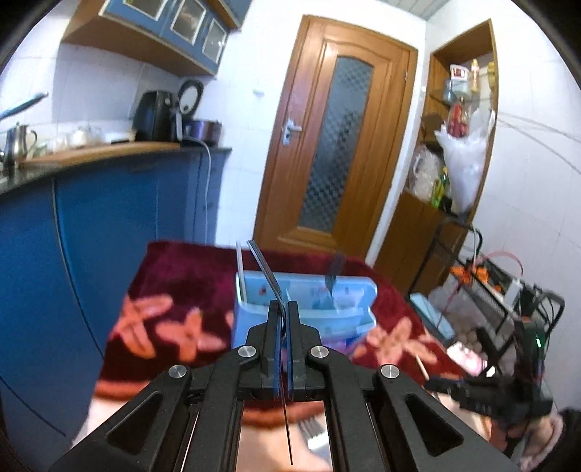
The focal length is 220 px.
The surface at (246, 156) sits 143 centimetres from the camera.
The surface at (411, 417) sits 4 centimetres from the camera.
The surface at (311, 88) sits 117 centimetres from the camera.
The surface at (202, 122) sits 112 centimetres from the camera.
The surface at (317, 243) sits 162 centimetres from the camera.
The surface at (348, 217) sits 153 centimetres from the camera.
